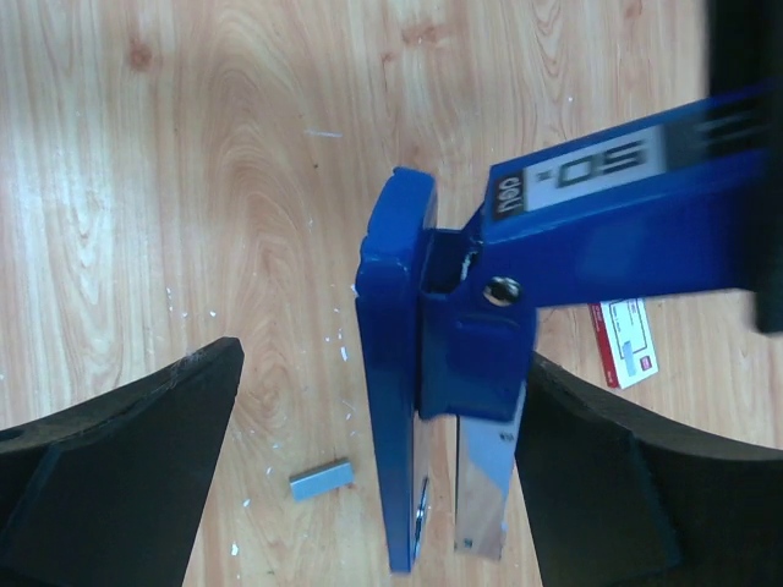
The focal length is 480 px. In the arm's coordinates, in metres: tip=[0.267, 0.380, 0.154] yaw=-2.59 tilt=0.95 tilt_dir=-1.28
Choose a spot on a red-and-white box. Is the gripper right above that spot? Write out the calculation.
Red-and-white box: pixel (620, 324)
Where the gripper would land: (367, 353)
Offset right in the image ≈ 0.230 m
Offset up in the image ≈ 0.003 m
Image right, in the arm's axes = (cos(yaw), sin(yaw)) = (cos(-2.59), sin(-2.59)) = (-0.852, -0.524)
Image up, in the arm's axes = (-sin(yaw), cos(yaw)) = (0.524, -0.852)
Move = offset right · image right + offset up · image up = 0.230 · (-0.852, -0.524) + 0.003 · (0.524, -0.852) = (-0.194, -0.123) m
Goal = tip + move = (0.267, 0.380) + (-0.194, -0.123) = (0.073, 0.257) m
Length of the move = √((-0.194)² + (-0.123)²) = 0.230 m
Lined up (within 0.02 m)? 0.230 ≥ 0.02, so no
